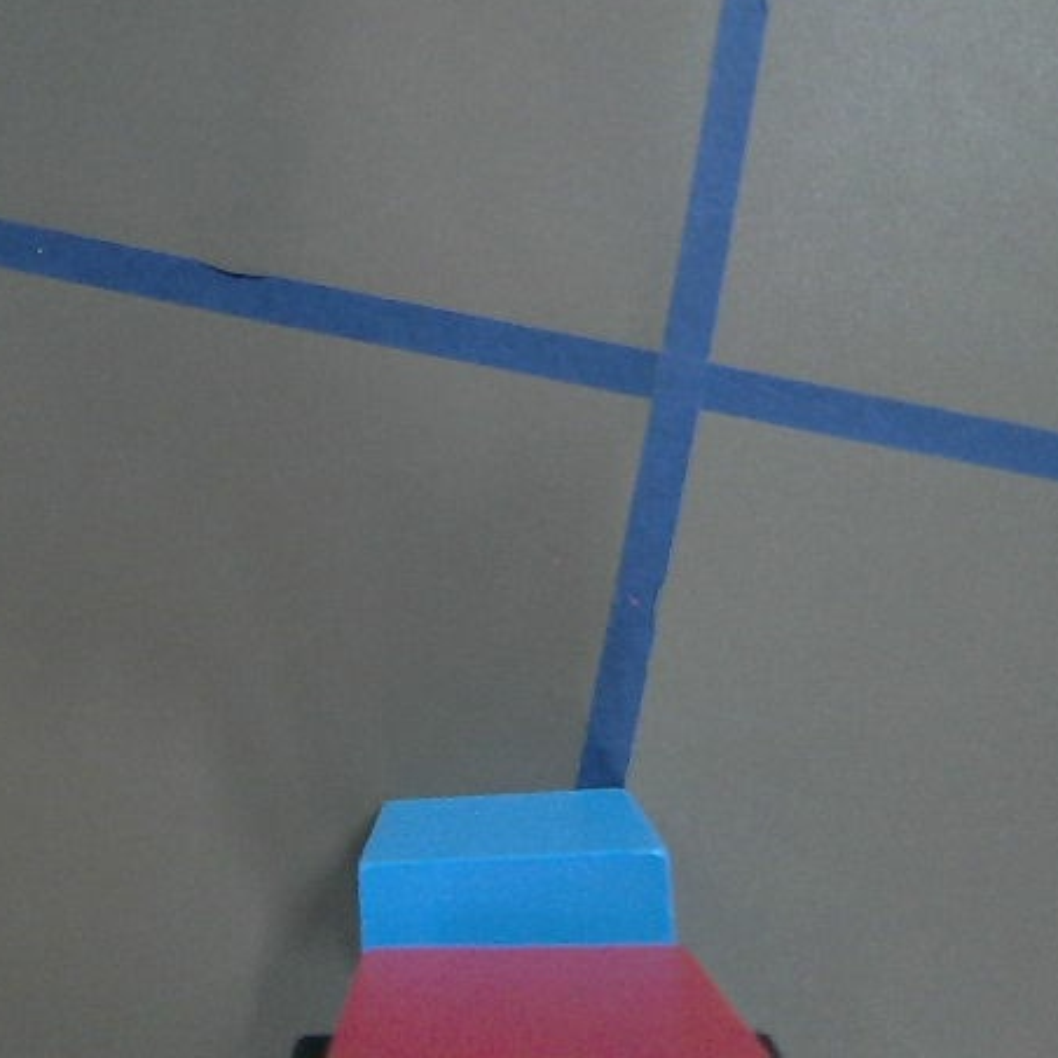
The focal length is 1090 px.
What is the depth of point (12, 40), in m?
0.229
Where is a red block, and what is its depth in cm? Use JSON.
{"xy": [614, 1000], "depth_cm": 14.3}
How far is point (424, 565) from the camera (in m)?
0.223
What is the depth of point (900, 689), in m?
0.221
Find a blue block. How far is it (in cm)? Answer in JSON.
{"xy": [520, 869], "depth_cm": 17.0}
